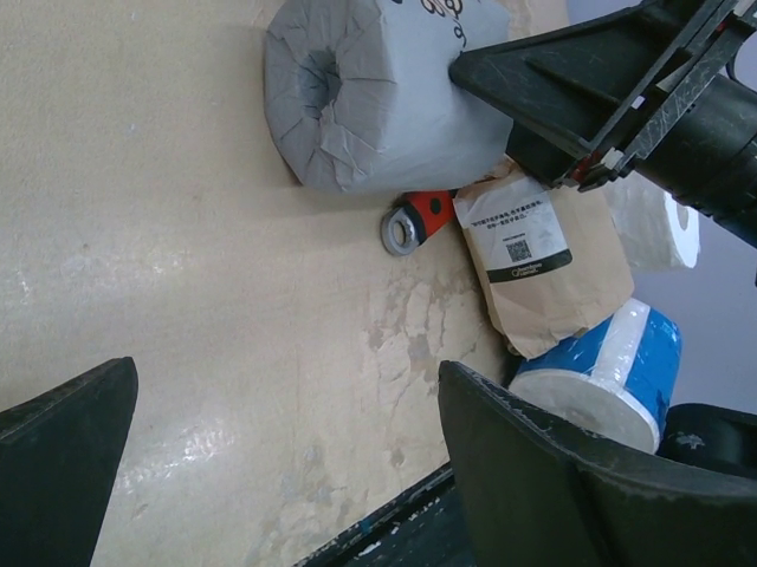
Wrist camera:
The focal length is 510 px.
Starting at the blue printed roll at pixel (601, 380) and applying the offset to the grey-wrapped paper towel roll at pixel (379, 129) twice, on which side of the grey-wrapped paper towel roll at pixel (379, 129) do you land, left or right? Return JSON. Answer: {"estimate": "left"}
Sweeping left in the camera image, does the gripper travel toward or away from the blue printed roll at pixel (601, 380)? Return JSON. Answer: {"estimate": "away from"}
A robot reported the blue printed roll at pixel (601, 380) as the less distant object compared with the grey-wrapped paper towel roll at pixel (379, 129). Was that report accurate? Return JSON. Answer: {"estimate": "no"}
